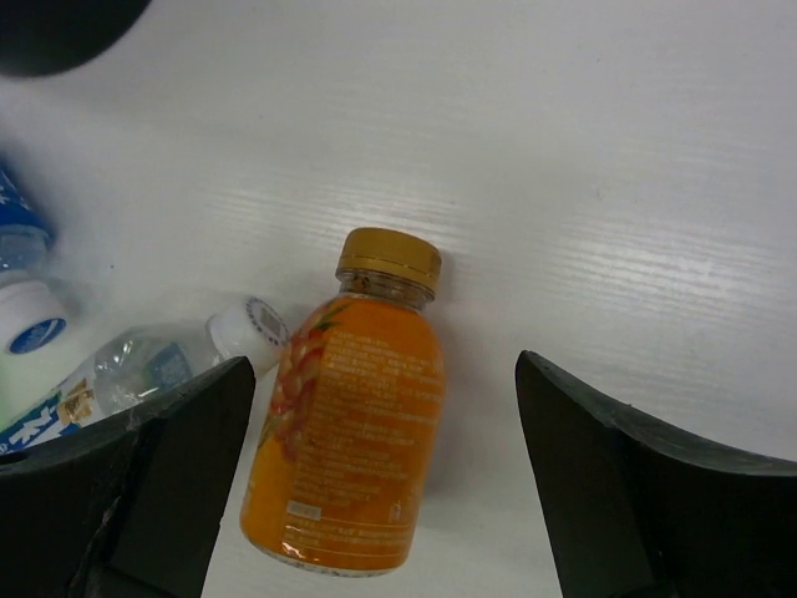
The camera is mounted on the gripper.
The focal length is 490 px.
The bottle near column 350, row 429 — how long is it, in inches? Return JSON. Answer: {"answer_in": 4.6}
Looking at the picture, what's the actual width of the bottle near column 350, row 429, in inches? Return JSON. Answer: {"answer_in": 2.3}
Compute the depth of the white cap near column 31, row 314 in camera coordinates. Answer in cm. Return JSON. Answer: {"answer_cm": 21.9}
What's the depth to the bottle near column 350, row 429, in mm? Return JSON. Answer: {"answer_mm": 161}
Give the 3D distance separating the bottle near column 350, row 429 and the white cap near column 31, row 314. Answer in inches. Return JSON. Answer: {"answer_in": 6.5}
